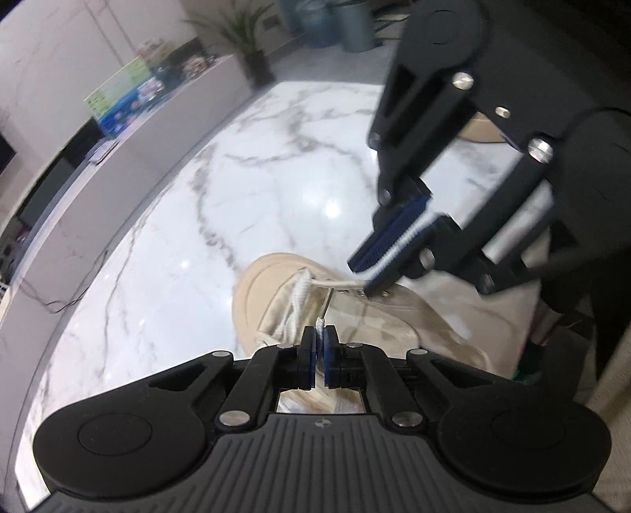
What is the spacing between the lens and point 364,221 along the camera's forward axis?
1.005ft

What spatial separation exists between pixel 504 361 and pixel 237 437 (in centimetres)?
22.8

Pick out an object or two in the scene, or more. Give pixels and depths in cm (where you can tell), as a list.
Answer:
- eyelets (386, 294)
- white marble table (243, 205): 37.3 cm
- beige shoe (366, 319): 19.1 cm

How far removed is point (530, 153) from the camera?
71mm

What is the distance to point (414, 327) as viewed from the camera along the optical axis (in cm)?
18.1

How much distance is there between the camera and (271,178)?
38.6cm

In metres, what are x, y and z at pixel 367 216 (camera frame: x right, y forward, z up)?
(0.050, 0.310, 0.049)

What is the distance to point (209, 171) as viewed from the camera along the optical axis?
44.5 cm

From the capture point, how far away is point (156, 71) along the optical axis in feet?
3.603

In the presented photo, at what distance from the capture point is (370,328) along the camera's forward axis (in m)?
0.189

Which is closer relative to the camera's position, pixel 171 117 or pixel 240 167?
pixel 240 167

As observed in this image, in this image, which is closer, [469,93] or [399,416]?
[399,416]

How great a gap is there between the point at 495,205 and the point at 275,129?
1.456ft

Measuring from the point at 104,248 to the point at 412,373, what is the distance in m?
1.489

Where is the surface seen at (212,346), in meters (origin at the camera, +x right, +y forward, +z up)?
(-0.111, 0.277, -0.086)

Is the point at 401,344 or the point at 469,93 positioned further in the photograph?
the point at 401,344

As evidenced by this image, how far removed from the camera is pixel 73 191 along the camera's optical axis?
38.16 inches

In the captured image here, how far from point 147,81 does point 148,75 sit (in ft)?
0.159
